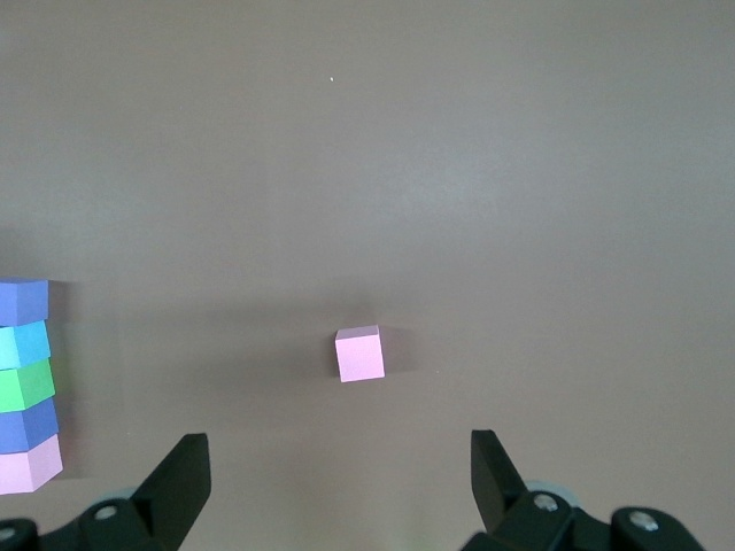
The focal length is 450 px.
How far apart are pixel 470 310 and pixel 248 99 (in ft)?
1.442

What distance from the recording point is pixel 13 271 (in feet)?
2.171

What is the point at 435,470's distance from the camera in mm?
680

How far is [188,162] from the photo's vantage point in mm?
639

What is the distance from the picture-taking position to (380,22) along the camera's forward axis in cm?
61.2

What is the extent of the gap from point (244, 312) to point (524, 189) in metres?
0.445

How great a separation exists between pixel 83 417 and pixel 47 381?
0.075 m

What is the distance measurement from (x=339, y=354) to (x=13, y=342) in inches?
17.91

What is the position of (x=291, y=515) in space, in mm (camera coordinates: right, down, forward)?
(-124, 375, 693)

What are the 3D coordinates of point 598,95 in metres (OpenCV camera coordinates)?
(0.320, -0.254, 0.617)

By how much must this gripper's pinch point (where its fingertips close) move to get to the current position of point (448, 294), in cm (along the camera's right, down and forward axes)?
(12.5, -3.5, 48.7)

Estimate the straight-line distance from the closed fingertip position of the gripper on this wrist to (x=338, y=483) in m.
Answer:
0.584

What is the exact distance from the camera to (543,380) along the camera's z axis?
662mm

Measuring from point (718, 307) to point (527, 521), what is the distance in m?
0.721

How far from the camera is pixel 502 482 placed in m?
0.117

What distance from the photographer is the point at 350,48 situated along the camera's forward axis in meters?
0.617

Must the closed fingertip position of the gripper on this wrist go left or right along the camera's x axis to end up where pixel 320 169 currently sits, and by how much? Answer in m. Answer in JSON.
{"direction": "left", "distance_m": 0.060}

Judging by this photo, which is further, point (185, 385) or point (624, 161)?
point (185, 385)

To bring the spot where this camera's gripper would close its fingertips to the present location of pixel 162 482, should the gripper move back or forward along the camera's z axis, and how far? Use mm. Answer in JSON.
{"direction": "back", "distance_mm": 46}

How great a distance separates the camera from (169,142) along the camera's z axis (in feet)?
2.087

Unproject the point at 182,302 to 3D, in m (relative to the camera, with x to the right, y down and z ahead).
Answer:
(-0.281, 0.038, 0.661)

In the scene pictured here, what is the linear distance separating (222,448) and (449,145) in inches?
22.40

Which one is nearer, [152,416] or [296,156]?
[296,156]

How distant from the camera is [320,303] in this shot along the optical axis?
65.7cm

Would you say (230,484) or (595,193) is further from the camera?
(230,484)
